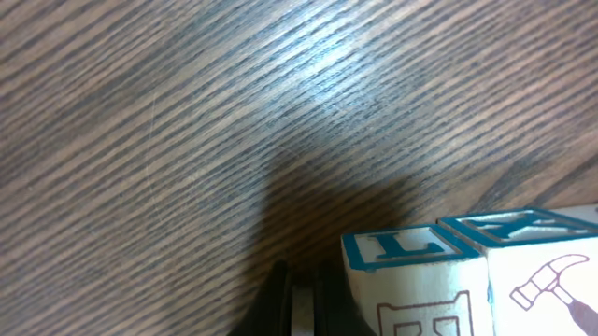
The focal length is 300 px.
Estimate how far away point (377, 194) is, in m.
0.09
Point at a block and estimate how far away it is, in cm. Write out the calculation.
Location: (416, 271)
Opposite edges: (351, 289), (487, 277)
Size in pixels = sqrt((487 - 351)**2 + (289 - 277)**2) = 137 px
Actual size ~ 3.0 cm
Depth = focal length * actual size / size in pixels = 300 * 3.0 / 137 = 6.6 cm
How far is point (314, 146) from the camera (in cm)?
9.4
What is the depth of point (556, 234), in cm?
7.2
